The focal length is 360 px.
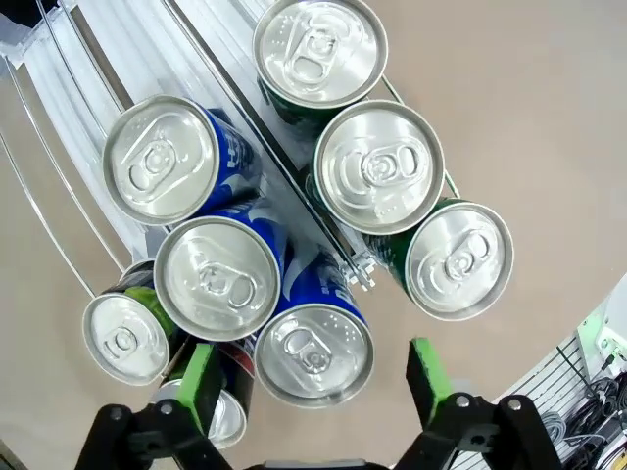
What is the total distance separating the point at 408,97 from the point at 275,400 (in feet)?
0.962

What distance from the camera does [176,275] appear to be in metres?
0.134

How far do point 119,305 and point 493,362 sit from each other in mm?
337

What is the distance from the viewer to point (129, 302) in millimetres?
152

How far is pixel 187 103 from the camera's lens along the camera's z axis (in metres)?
0.123

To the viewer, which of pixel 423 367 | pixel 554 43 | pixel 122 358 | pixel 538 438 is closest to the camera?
pixel 538 438

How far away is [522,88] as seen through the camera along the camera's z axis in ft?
0.869

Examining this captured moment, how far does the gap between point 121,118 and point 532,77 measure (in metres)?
0.332

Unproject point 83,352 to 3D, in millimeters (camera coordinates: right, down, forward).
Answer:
(-233, 117, 289)

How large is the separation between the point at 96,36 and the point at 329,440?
44.5cm

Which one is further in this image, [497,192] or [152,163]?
[497,192]

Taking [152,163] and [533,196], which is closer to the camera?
[152,163]

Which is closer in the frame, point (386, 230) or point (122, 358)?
point (386, 230)

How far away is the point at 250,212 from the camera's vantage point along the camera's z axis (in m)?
0.163

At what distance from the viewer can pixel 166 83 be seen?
243mm

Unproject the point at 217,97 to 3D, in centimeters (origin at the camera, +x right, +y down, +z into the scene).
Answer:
(-7.4, -10.7, 24.9)

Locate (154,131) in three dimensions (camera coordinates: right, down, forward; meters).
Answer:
(-0.063, -0.042, 0.125)

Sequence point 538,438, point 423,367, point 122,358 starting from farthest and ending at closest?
point 122,358, point 423,367, point 538,438

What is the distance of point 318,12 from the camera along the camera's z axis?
0.395ft

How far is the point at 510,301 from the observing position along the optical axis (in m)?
0.302

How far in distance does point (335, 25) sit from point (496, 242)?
112 mm

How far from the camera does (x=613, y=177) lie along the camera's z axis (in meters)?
0.287

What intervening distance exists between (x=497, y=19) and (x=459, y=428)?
331 millimetres
